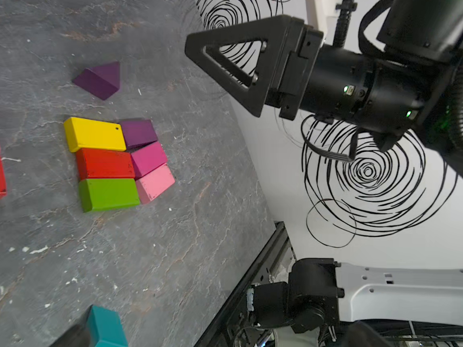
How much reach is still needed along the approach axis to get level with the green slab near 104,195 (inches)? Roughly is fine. 7 inches
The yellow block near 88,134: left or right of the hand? Left
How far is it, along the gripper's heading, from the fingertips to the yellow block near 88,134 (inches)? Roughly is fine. 8 inches
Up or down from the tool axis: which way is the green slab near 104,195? Down
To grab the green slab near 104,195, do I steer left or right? Left
